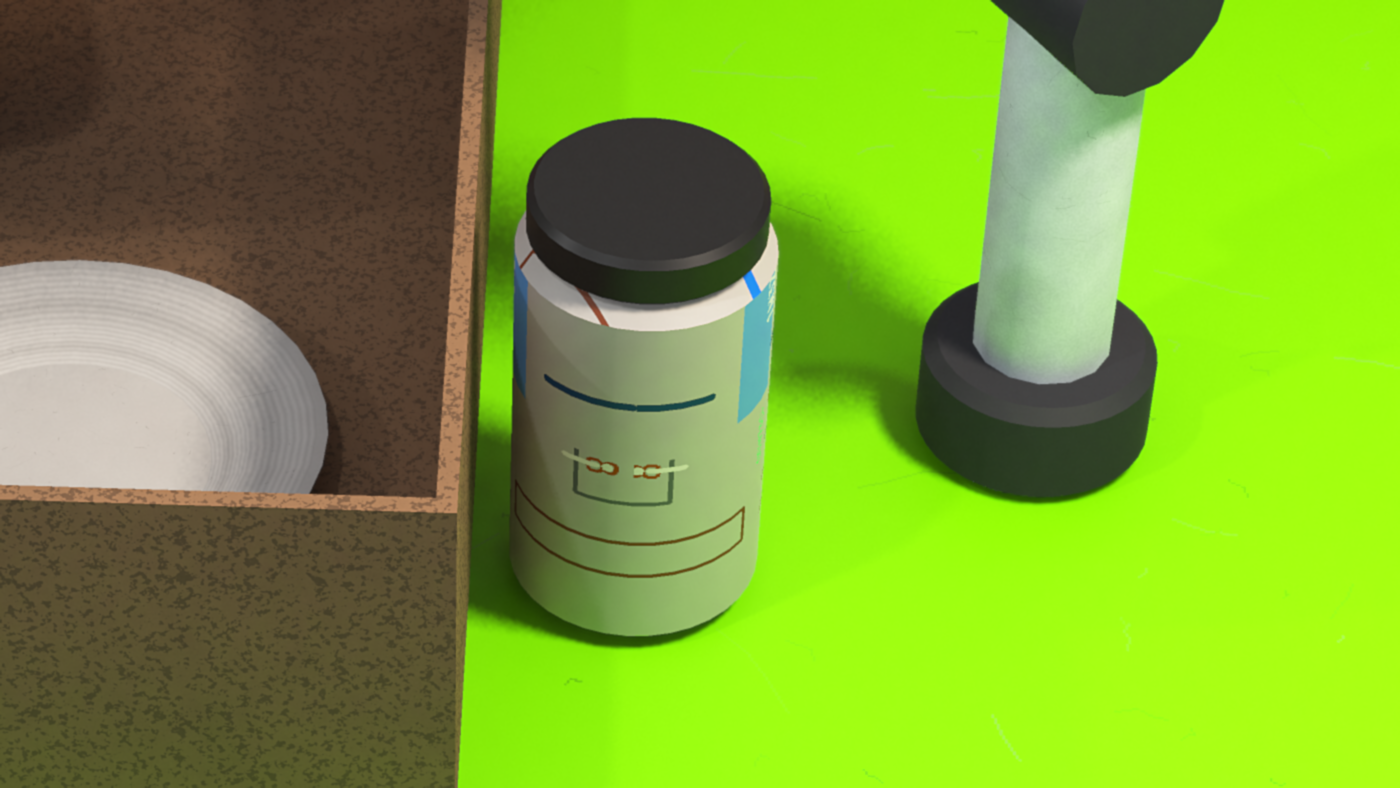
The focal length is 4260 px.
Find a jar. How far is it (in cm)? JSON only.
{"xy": [640, 375], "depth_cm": 112.9}
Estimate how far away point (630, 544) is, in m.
1.17
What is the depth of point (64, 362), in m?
1.27
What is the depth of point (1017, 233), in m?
1.21
